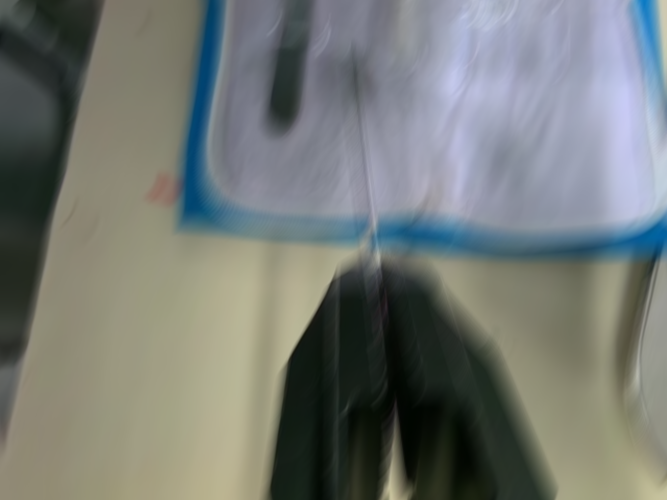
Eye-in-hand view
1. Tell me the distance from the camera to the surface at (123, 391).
13.7cm
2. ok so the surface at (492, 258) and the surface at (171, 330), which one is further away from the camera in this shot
the surface at (492, 258)
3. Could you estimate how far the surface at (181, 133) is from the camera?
14.6cm
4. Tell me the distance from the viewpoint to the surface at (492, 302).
16.8cm
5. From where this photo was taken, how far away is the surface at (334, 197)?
15.1cm
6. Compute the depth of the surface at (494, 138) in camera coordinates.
16.2cm
